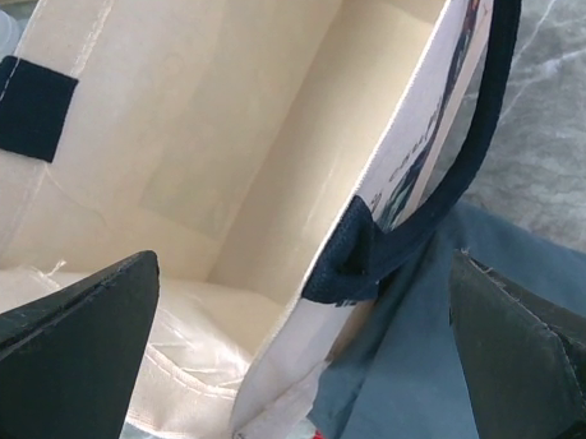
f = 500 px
Of the two, the surface at (x=406, y=124) and the surface at (x=5, y=323), which is closest to the camera? Answer in a sentence. -> That would be the surface at (x=5, y=323).
Depth to the surface at (x=12, y=138), please. Tell me briefly. -> Roughly 8.0 in from the viewpoint.
Looking at this photo, what's the depth of the surface at (x=577, y=51)? Answer in a sentence. -> The surface at (x=577, y=51) sits about 16.0 in away.
